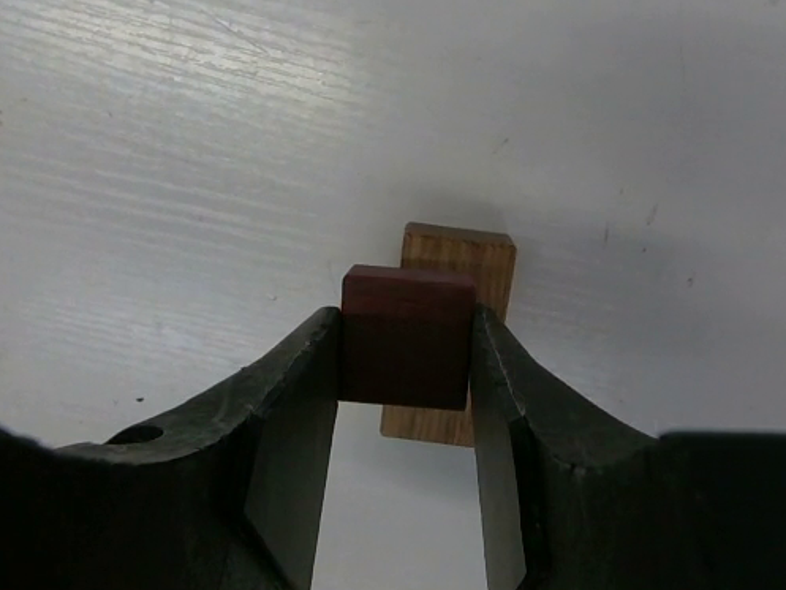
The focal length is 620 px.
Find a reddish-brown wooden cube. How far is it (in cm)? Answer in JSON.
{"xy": [405, 348], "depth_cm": 14.4}
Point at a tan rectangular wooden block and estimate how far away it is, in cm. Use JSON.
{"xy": [483, 255], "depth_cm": 16.4}
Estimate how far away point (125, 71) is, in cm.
16.6
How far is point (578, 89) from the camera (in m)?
0.166
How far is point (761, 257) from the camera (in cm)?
17.6
